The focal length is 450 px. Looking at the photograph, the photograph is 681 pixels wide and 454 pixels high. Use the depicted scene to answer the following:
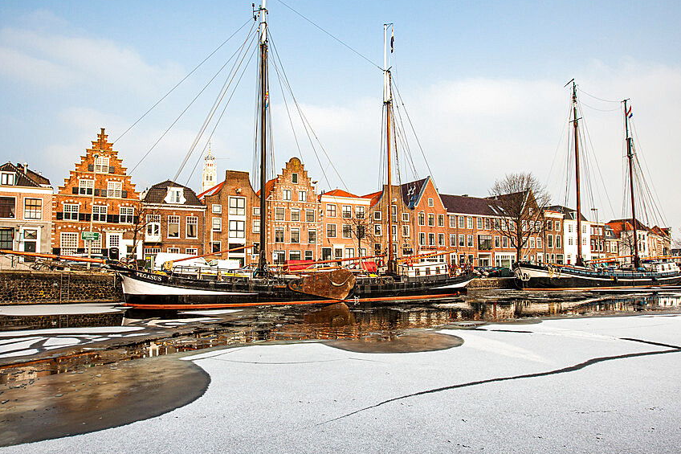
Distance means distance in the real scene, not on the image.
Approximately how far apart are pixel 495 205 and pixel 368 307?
51.1 metres

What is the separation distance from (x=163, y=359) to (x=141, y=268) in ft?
80.3

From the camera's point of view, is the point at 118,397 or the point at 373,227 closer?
the point at 118,397

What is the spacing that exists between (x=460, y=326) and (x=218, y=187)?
42.4 m

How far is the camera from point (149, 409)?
6086 millimetres

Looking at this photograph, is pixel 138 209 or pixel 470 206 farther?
pixel 470 206

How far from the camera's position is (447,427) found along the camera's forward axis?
216 inches

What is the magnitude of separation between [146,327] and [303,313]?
817 cm

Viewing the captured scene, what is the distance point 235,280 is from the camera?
27721mm

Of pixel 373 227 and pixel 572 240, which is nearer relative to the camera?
pixel 373 227

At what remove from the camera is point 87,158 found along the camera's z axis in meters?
45.2

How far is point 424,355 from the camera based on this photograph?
400 inches

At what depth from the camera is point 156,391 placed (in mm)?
6995

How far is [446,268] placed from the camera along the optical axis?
127 ft

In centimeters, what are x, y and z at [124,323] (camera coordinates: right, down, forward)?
(-899, 401, 1810)

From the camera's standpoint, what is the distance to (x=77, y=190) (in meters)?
44.5

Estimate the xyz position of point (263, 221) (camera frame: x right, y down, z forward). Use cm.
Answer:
(-503, -35, 2896)

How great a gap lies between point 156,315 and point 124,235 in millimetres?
27325

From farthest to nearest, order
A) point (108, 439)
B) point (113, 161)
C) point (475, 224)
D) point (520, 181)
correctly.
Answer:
1. point (475, 224)
2. point (520, 181)
3. point (113, 161)
4. point (108, 439)

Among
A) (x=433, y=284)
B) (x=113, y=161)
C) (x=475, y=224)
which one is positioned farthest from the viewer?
(x=475, y=224)

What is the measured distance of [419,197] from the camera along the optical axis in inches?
2648

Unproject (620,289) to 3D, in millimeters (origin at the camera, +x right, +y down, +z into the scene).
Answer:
(27283, 6162, 44646)

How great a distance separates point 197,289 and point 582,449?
24076 mm
